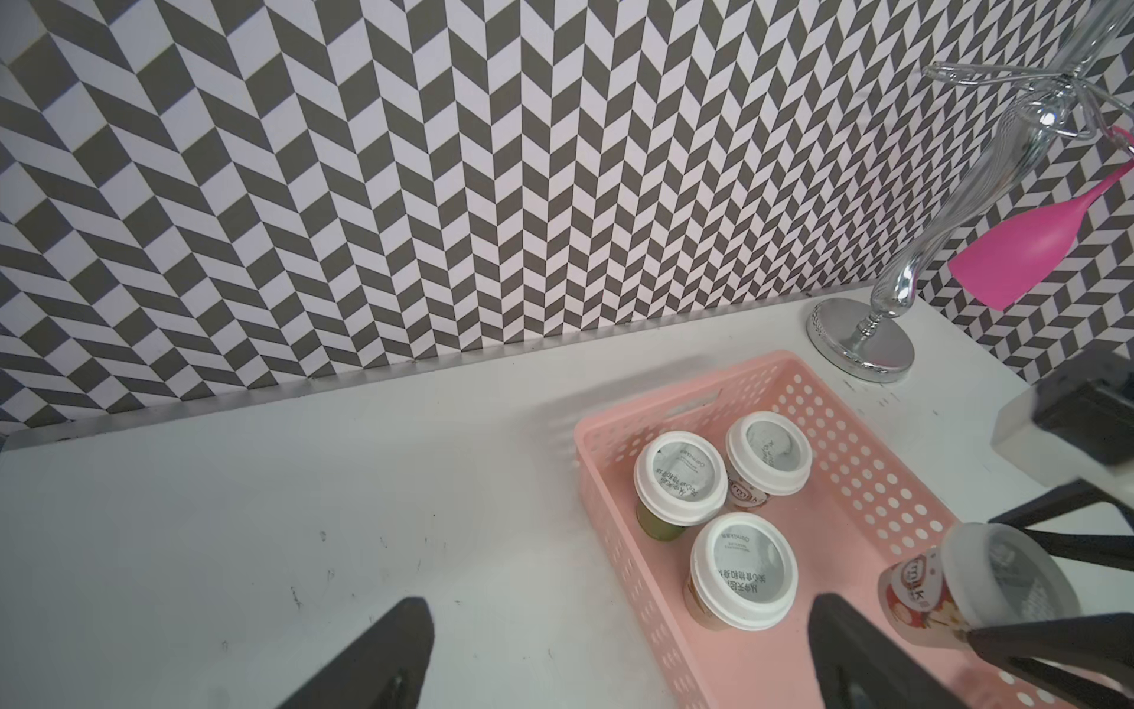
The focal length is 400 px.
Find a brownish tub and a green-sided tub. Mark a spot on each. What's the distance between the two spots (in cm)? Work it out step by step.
Brownish tub: at (742, 571), depth ≈ 27.3 cm
Green-sided tub: at (660, 524), depth ≈ 32.9 cm
Offset in the image plane ≈ 4.9 cm
Depth offset = 32.9 − 27.3 = 5.6 cm
Straight-line distance = √(offset in the image plane² + depth offset²) = √(4.9² + 5.6²) = 7.4 cm
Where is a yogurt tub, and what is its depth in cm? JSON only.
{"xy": [913, 592], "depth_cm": 25.6}
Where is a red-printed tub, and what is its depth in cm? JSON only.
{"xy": [769, 453], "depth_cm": 34.3}
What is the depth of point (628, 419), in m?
0.338
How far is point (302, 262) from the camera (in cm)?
33.7
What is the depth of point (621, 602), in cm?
31.8
